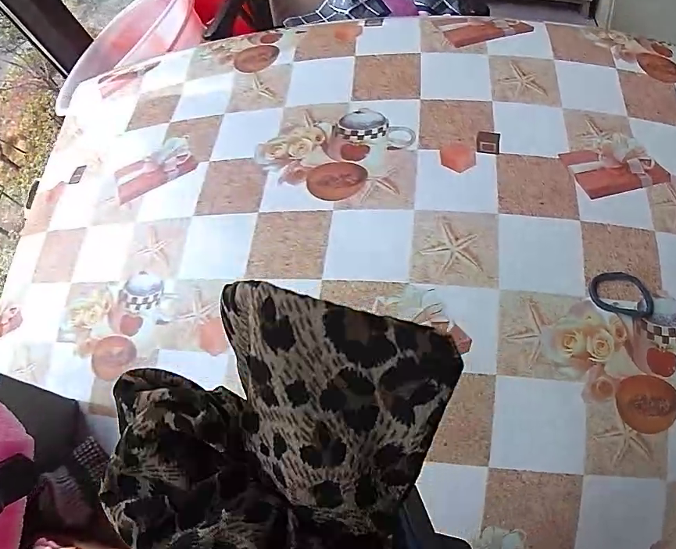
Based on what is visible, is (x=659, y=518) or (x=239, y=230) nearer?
(x=659, y=518)

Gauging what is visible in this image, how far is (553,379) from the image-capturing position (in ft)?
0.967

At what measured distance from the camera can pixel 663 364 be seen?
0.280 m

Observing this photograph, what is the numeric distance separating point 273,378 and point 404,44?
0.452m

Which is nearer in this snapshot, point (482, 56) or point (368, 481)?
point (368, 481)

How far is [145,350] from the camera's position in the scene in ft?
1.227

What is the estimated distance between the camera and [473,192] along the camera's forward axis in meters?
0.368

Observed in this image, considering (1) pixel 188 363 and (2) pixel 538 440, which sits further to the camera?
(1) pixel 188 363

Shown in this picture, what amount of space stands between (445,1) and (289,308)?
78.4 centimetres

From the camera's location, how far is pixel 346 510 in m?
0.082

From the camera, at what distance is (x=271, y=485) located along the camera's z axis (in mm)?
89

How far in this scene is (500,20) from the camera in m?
0.438

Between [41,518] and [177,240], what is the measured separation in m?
0.260

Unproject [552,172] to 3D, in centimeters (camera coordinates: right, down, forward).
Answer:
(17.3, -9.0, 36.2)

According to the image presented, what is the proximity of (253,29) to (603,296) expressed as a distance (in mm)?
910

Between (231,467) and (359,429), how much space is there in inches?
1.23

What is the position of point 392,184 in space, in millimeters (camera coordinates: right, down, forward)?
(44, -74, 387)

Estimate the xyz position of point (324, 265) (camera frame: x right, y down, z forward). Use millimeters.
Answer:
(-10, -7, 369)

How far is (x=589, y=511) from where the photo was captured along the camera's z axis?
251 millimetres

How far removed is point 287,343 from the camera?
0.272 ft

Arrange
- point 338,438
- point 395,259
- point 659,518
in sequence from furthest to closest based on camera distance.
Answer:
point 395,259 → point 659,518 → point 338,438

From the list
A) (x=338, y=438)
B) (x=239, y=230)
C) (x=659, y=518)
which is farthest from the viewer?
(x=239, y=230)
